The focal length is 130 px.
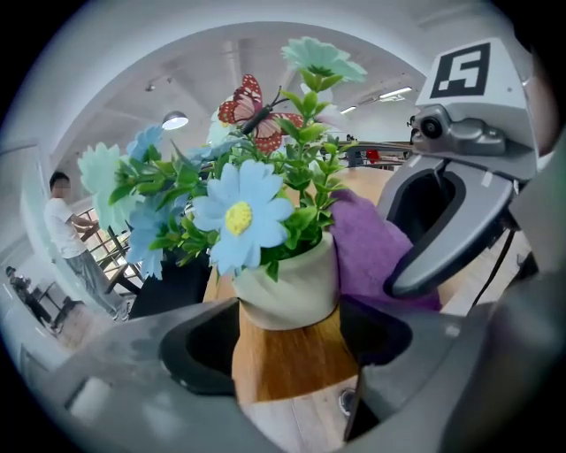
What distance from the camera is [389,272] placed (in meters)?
0.064

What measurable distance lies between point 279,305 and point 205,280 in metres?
0.681

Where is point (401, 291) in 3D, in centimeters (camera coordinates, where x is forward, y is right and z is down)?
(5.8, 6.7, 3.6)

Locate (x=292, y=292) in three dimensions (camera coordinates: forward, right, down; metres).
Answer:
(0.091, 0.005, 0.046)

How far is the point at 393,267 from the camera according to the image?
0.207 ft

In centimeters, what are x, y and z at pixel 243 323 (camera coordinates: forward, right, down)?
(11.6, -4.3, 9.7)

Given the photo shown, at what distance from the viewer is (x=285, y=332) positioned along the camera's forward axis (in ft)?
0.343

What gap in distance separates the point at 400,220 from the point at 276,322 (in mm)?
132

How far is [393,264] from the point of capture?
0.063 meters

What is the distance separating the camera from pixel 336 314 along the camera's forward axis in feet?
0.358

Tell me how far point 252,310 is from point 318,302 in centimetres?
5.6

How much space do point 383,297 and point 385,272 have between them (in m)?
0.018

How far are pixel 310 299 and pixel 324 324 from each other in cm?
3.7

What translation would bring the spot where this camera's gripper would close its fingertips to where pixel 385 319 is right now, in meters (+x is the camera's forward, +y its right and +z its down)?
(-0.050, 0.052, 0.001)

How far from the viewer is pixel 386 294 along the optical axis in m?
0.065

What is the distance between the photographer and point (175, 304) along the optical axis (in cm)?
46.7

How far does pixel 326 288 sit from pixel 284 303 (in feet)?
0.118

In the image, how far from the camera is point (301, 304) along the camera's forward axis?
95 mm

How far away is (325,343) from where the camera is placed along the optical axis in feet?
0.291
